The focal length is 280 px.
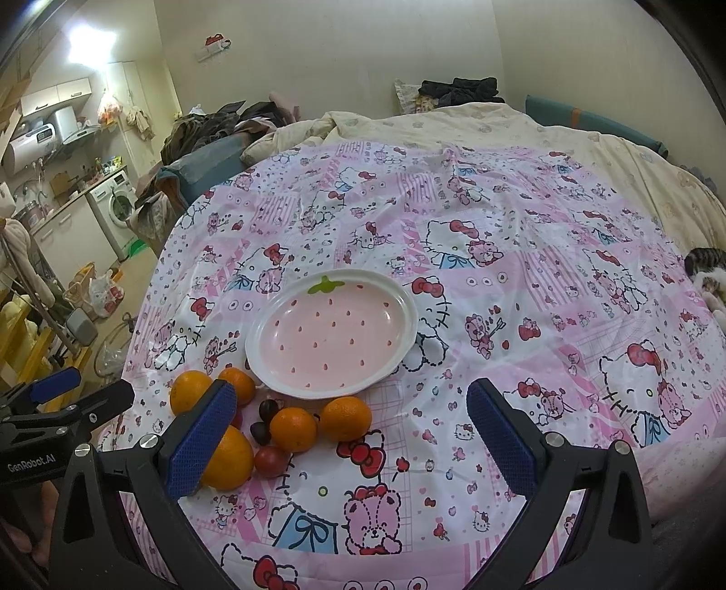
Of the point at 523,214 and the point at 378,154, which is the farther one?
the point at 378,154

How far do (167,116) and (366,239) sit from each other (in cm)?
356.8

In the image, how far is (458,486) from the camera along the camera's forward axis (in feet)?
0.551

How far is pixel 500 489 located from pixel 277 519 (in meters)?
0.182

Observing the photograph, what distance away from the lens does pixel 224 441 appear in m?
0.200

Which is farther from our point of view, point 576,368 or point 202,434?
point 576,368

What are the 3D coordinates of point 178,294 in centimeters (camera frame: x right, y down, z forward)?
(-29.8, -1.4, 41.5)

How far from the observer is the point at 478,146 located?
77.9 cm

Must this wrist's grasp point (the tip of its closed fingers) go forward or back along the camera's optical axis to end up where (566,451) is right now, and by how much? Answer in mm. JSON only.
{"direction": "back", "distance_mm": 77}

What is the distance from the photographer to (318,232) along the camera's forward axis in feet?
1.563

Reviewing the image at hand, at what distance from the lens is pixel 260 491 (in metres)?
0.197

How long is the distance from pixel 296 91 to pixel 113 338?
69.64 inches

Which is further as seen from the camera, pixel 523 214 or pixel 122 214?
pixel 122 214

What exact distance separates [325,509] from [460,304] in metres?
0.257

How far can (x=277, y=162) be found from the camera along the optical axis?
0.703 metres

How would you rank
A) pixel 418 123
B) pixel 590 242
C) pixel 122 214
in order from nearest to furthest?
pixel 590 242
pixel 418 123
pixel 122 214

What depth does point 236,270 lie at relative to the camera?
1.493ft

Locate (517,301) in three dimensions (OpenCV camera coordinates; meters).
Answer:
(0.201, -0.001, 0.300)

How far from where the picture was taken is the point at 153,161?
2240 millimetres

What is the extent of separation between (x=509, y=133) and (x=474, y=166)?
53.7 centimetres

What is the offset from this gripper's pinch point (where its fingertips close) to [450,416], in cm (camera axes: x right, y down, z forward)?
(8.7, 6.5, 9.5)

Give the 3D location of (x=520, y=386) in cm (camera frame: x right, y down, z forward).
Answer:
(16.4, 8.2, 22.9)

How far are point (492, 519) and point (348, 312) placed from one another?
0.286 meters

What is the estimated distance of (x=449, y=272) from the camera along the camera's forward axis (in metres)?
0.357

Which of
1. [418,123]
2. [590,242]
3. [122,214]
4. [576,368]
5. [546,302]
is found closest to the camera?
[576,368]

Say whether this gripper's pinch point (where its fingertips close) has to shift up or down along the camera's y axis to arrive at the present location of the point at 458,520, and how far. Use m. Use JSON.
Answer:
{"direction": "down", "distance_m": 0.121}

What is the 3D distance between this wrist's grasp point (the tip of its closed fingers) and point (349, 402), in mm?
110
